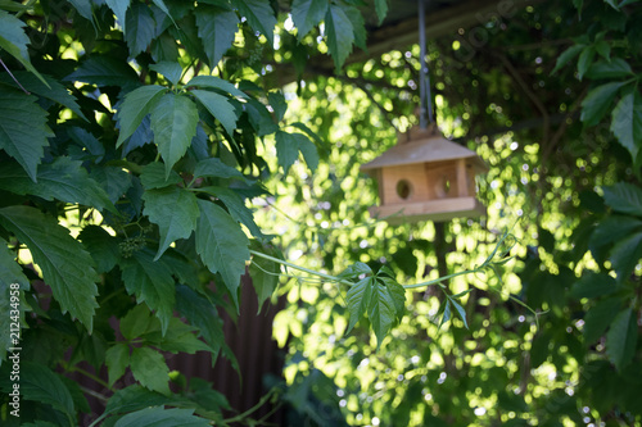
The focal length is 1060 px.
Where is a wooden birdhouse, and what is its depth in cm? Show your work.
Position in the image: (426, 178)
Edges: (361, 169), (487, 169)
Apparent size = 487 - 361 = 126 px
Actual size ≈ 21.2 cm
Distance from the camera = focal length · actual size / apparent size = 1060 · 21.2 / 126 = 178.3 cm
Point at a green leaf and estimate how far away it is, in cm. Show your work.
Position in the image: (222, 245)
Edges: (204, 200), (238, 305)
Apparent size = √((238 - 204)² + (305 - 200)²) = 110 px
Actual size ≈ 11.8 cm
Distance from the camera = focal length · actual size / apparent size = 1060 · 11.8 / 110 = 113.7 cm
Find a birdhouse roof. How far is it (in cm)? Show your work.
Position in the image: (423, 150)
Edges: (361, 167), (474, 151)
Apparent size = √((474 - 361)² + (167 - 151)²) = 114 px
Actual size ≈ 19.0 cm
Distance from the camera = focal length · actual size / apparent size = 1060 · 19.0 / 114 = 176.7 cm
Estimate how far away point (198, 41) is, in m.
1.269
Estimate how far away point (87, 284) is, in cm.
112.0
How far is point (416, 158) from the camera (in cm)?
175.8
